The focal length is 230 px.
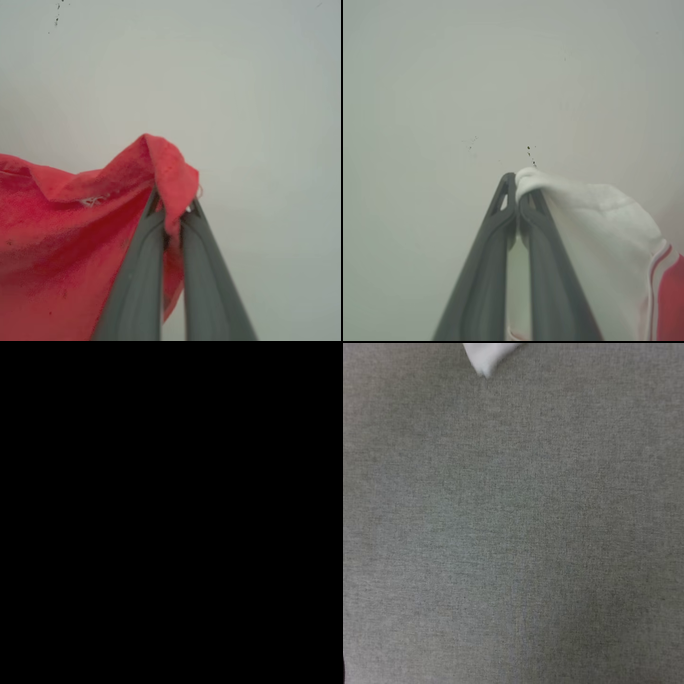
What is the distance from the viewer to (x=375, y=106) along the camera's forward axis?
37.2 centimetres

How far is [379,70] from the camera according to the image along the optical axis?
367mm

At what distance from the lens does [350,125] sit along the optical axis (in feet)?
1.222

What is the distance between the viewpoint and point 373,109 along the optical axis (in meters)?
0.372
